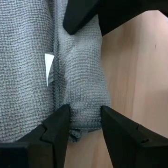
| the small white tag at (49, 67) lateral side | Left. |
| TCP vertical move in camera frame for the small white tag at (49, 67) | Up. |
